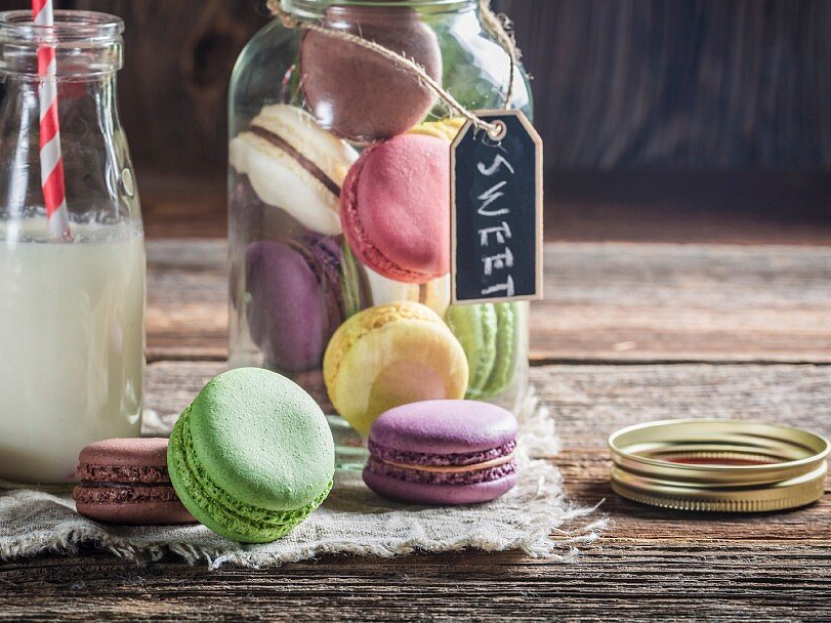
how long the chalkboard gift tag at (497, 209) in real life
No need to be exact. 62 mm
how long the gold metal jar lid at (719, 465) in real life
No need to be exact. 68 mm
gripper aperture needed for the green macaron at (251, 455)? No need to be exact. 49 mm
How wide is the chalkboard gift tag at (497, 209) where the fingers would close on it? No need to be exact. 29 mm
distance from camera to the gold metal jar lid at (719, 465)? No need to be exact. 711 mm
Estimate the real-world distance between the glass jar at (364, 188) and the green macaron at (251, 455). No need to be exact. 111 mm
